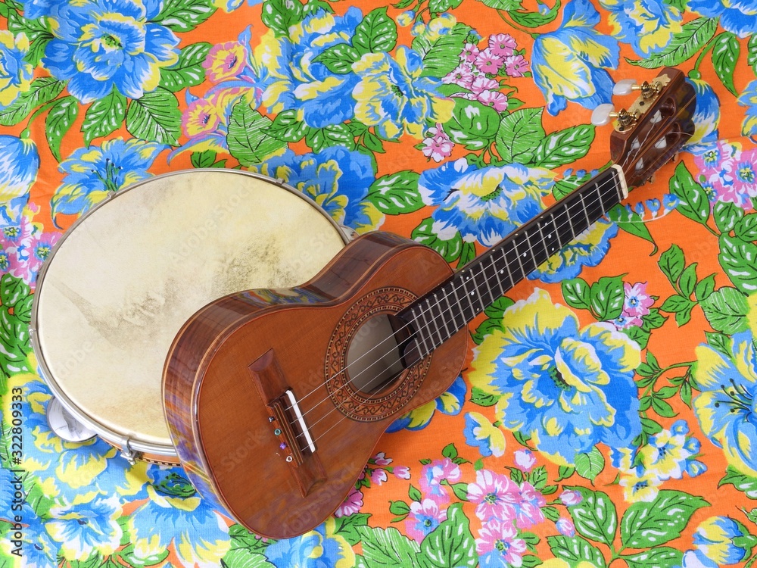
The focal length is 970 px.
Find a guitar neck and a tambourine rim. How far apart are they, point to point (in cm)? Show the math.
Guitar neck: pixel (510, 261), depth: about 88.3 cm
Tambourine rim: pixel (40, 281), depth: about 82.3 cm
Difference across the image: about 40.7 cm
Depth difference = 88.3 - 82.3 = 6.0 cm
Distance = sqrt(difference across the image^2 + depth difference^2) = sqrt(40.7^2 + 6.0^2) = 41.1 cm
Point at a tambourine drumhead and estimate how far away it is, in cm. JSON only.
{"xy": [161, 285], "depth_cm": 83.0}
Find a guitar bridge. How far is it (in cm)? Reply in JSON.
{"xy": [288, 423], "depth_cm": 79.2}
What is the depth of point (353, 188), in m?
0.990
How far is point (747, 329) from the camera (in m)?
0.957
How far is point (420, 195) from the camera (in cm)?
99.3
